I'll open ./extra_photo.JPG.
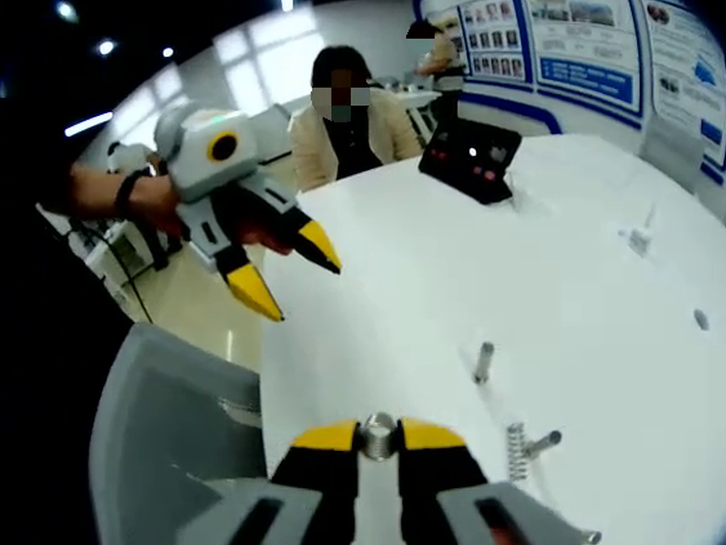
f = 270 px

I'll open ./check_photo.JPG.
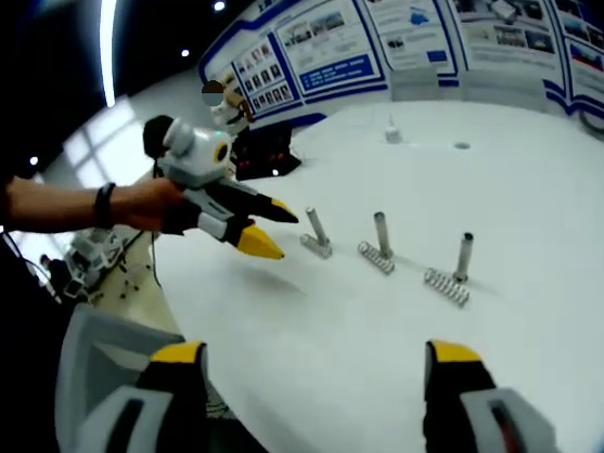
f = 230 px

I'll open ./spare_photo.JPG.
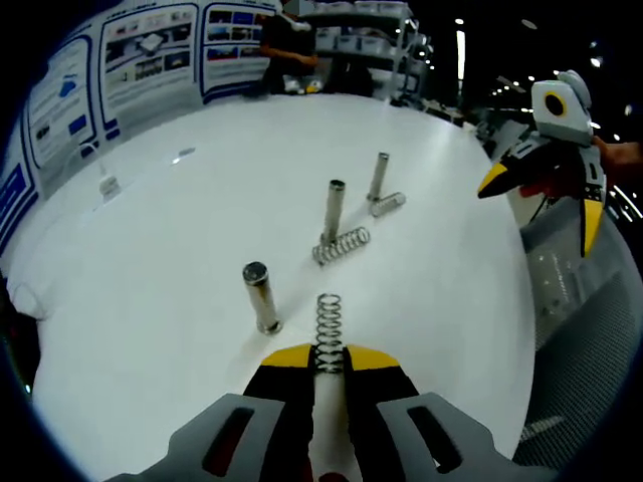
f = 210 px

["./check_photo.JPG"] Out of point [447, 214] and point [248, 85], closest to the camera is point [447, 214].
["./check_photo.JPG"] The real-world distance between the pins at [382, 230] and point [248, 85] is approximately 3.757 m.
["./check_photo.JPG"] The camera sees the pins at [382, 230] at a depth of 0.227 m.
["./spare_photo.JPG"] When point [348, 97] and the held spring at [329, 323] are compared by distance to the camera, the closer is the held spring at [329, 323].
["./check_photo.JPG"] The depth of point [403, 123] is 0.624 m.
